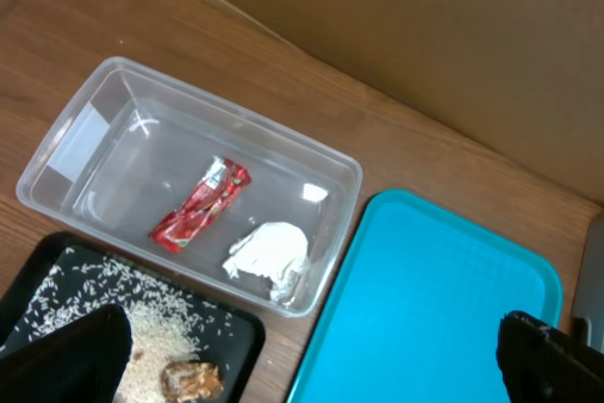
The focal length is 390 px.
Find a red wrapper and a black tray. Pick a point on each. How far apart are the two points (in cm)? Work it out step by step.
Red wrapper: pixel (225, 178), depth ≈ 47.8 cm
Black tray: pixel (64, 252), depth ≈ 45.5 cm
Difference in the image plane ≈ 20.6 cm
Depth difference = 47.8 - 45.5 = 2.3 cm
Total distance = √(difference in the image plane² + depth difference²) = √(20.6² + 2.3²) = 20.7 cm
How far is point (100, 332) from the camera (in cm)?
8.2
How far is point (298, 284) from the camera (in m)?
0.451
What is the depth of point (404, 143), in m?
0.583
